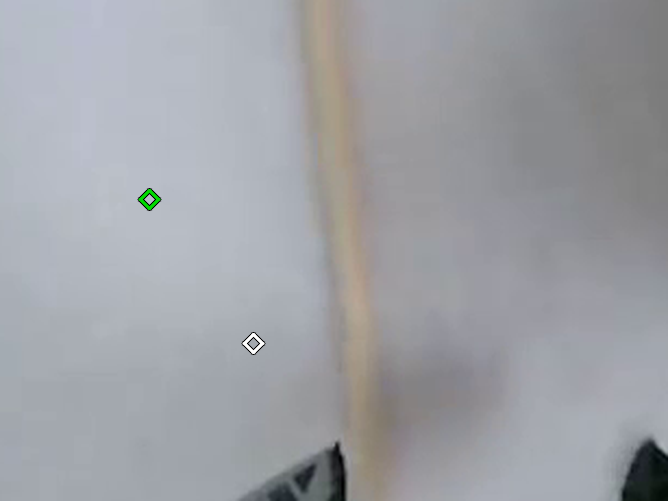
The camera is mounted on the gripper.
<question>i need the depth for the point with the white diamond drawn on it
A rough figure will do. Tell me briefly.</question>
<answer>Roughly 169 millimeters from the viewpoint.</answer>
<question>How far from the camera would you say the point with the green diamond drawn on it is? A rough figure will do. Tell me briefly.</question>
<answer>About 170 millimeters.</answer>
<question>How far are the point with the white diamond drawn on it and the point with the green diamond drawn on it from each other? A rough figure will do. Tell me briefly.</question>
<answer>roughly 30 millimeters</answer>
